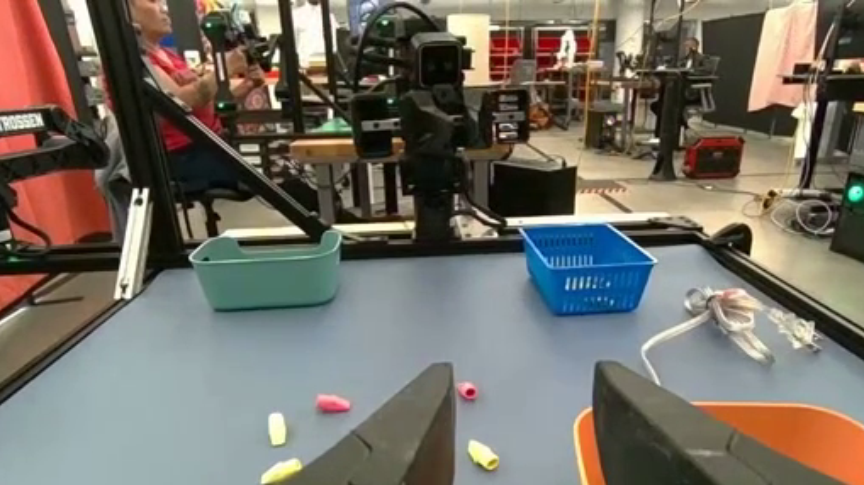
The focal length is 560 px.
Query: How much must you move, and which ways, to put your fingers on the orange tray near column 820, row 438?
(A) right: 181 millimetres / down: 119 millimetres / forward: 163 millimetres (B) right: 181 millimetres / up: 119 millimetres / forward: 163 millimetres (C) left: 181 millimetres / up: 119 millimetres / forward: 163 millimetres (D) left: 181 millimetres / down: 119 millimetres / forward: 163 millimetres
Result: (A)
